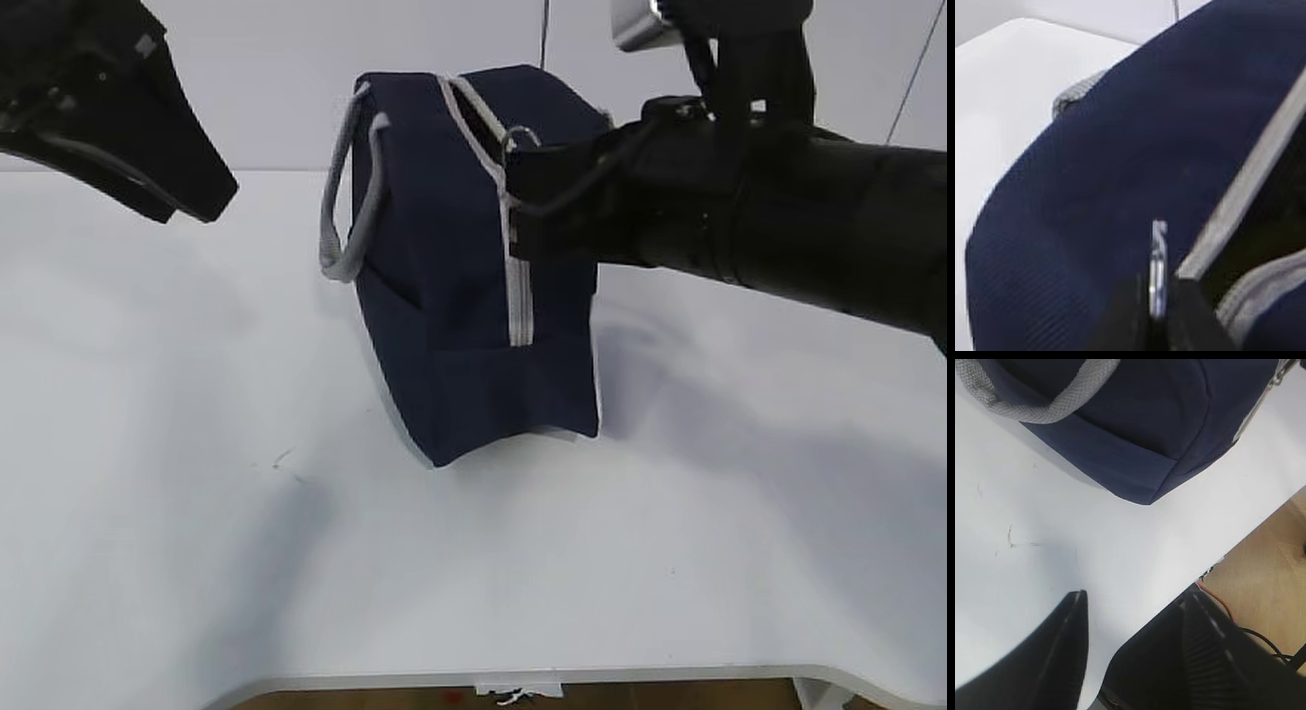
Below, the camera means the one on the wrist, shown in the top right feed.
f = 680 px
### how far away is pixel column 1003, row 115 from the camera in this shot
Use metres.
0.645 m

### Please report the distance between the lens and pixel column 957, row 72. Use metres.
0.730 m

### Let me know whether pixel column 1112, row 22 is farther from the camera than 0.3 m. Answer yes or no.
Yes

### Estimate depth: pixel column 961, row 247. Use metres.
0.510 m

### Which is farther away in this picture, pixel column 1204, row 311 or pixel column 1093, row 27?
Pixel column 1093, row 27

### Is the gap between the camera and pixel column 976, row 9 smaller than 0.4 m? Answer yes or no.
No

